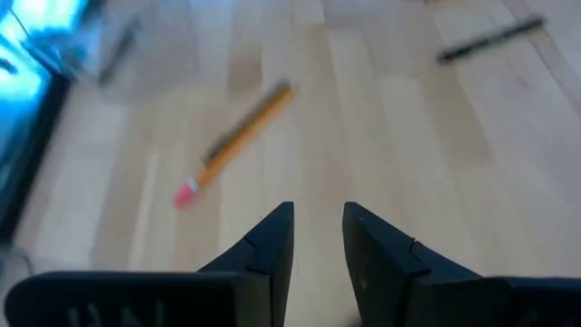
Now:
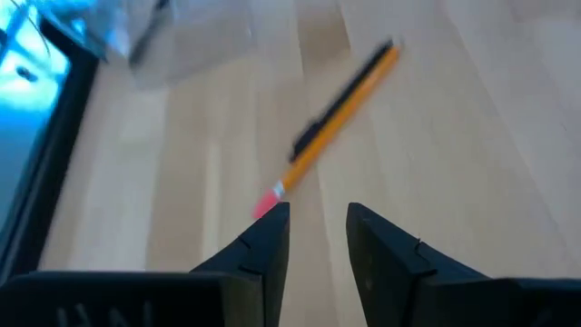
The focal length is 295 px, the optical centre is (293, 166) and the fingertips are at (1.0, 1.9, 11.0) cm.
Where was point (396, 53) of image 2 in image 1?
[291, 94]
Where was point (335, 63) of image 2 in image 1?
[250, 92]
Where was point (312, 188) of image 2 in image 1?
[217, 186]
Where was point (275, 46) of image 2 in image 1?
[209, 78]
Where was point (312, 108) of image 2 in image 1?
[227, 127]
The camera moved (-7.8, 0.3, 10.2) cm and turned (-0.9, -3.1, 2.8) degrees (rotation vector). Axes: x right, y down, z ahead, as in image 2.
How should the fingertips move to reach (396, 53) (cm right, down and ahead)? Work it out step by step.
In image 1: (291, 94)
Lens distortion: small
Without the rotation = (291, 94) rotated by (0.9, 3.1, -2.8) degrees = (303, 89)
Shift in x = 303 − 396 = -93 px
Pixels from centre = 303 − 293 = 10 px
Depth = (focal length × move right − pixels from centre × move ahead) ÷ shift = (295 × (-7.8) − 10 × 10.2) ÷ (-93) = (-2301 − 102) ÷ (-93) = -2403 ÷ (-93) = 25.8 cm
Right of the camera = (x − centre x) × depth ÷ focal length = (396 − 293) × 25.8 ÷ 295 = 9.0 cm
Down from the camera = (y − centre y) × depth ÷ focal length = (53 − 166) × 25.8 ÷ 295 = -9.9 cm
From the fingertips = (right, down, depth) − fingertips = (9.0, -9.9, 25.8) − (1.0, 1.9, 11.0) = (8.0, -11.8, 14.8) cm
Between the fingers? no
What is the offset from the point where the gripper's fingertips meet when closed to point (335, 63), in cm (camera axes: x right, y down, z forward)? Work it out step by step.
In image 1: (250, 92)
Lens distortion: small
Without the rotation = (250, 92) rotated by (0.9, 3.1, -2.8) degrees = (262, 89)
Shift in x = 262 − 335 = -73 px
Pixels from centre = 262 − 293 = -31 px
Depth = (focal length × move right − pixels from centre × move ahead) ÷ shift = (295 × (-7.8) − (-31) × 10.2) ÷ (-73) = (-2301 − (-316.2)) ÷ (-73) = -1984.8 ÷ (-73) = 27.2 cm
Right of the camera = (x − centre x) × depth ÷ focal length = (335 − 293) × 27.2 ÷ 295 = 3.9 cm
Down from the camera = (y − centre y) × depth ÷ focal length = (63 − 166) × 27.2 ÷ 295 = -9.5 cm
From the fingertips = (right, down, depth) − fingertips = (3.9, -9.5, 27.2) − (1.0, 1.9, 11.0) = (2.9, -11.4, 16.2) cm
Between the fingers? no
